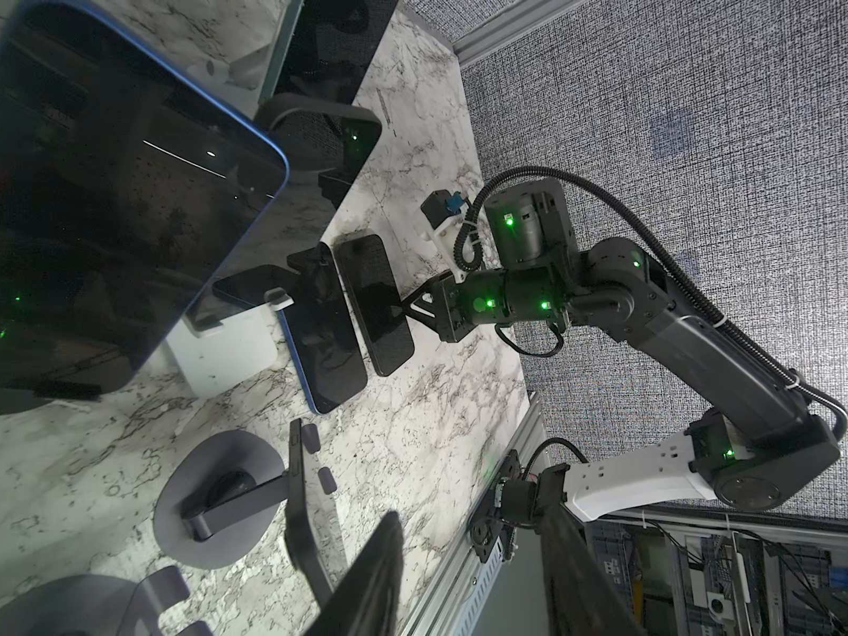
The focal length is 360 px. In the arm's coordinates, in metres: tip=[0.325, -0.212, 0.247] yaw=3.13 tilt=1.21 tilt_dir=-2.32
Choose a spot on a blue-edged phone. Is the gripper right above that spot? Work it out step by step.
Blue-edged phone: at (316, 323)
Going straight down, the gripper lands at: (102, 488)
Gap right in the image: about 0.118 m
Gap up in the image: about 0.122 m
Image right, in the arm's axes = (cos(yaw), sin(yaw)) = (cos(3.13), sin(3.13)) = (-1.000, 0.012)
Image up, in the arm's axes = (-sin(yaw), cos(yaw)) = (-0.012, -1.000)
Move = gap right * image right + gap up * image up = 0.118 * (-1.000, 0.012) + 0.122 * (-0.012, -1.000) = (-0.119, -0.121) m
Target = tip + move = (0.325, -0.212) + (-0.119, -0.121) = (0.206, -0.333) m
Distance to move = sqrt((-0.119)^2 + (-0.121)^2) = 0.170 m
Lined up (within 0.02 m)? 0.170 >= 0.02, so no
